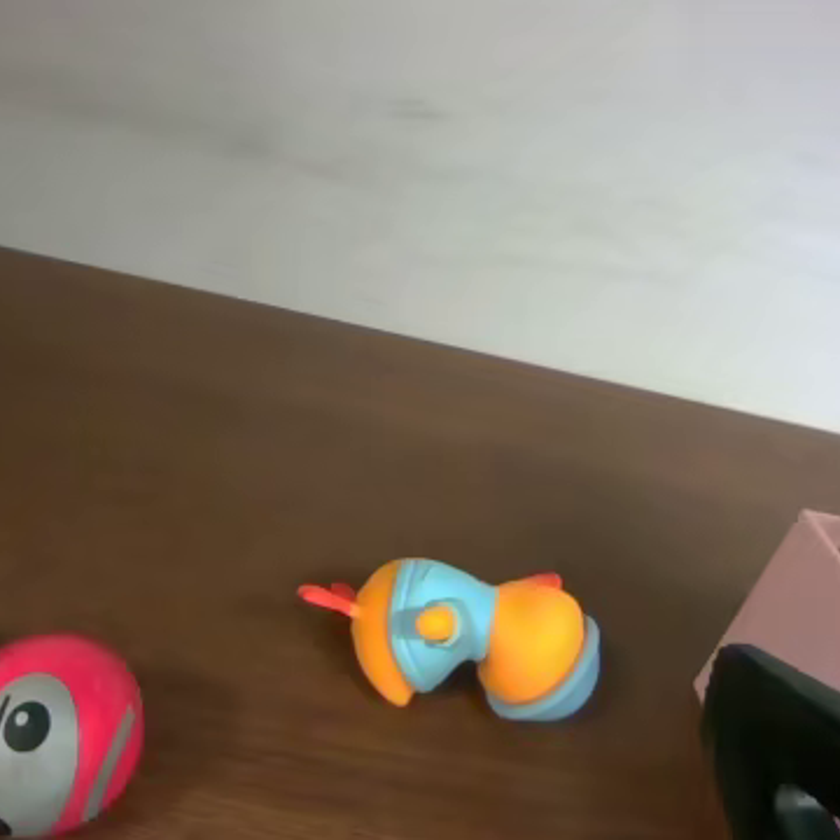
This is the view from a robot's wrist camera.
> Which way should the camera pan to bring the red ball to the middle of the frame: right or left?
left
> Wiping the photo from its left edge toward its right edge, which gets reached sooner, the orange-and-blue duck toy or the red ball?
the red ball
